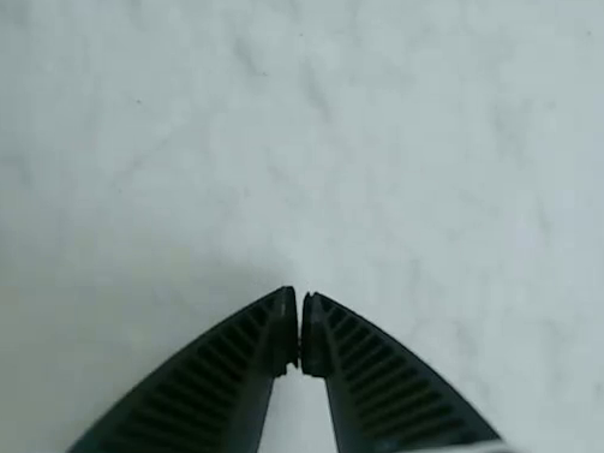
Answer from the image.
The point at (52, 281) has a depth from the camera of 12.6 cm.
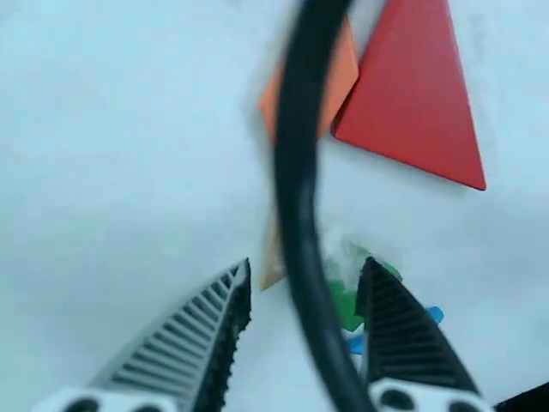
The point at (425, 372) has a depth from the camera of 8.3 cm.
